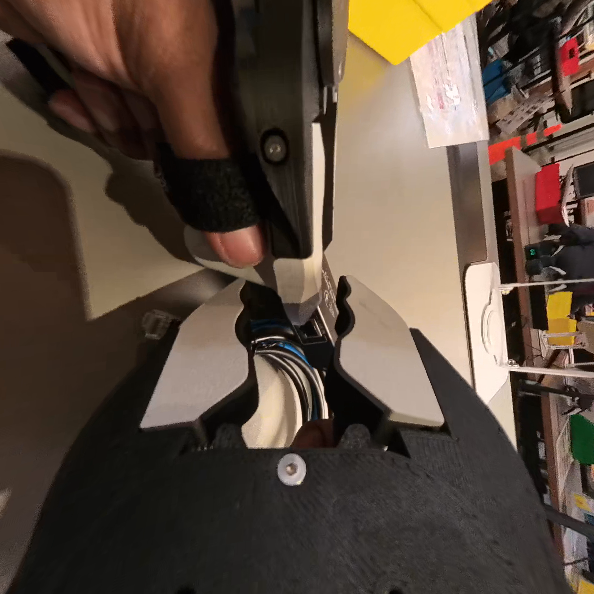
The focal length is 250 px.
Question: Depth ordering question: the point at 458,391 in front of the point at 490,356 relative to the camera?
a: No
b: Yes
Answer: b

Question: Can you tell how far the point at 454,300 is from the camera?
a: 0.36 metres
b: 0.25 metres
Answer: a

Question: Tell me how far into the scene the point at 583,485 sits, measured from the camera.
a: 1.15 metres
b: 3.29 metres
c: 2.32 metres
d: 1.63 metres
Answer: d

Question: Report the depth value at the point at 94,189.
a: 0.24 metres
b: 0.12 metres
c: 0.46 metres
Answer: b

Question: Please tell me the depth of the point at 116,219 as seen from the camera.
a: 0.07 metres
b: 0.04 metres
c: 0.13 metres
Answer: c

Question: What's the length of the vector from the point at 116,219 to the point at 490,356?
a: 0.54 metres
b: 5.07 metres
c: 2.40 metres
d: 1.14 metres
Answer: a

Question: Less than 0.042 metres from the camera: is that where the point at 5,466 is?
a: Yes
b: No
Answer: b

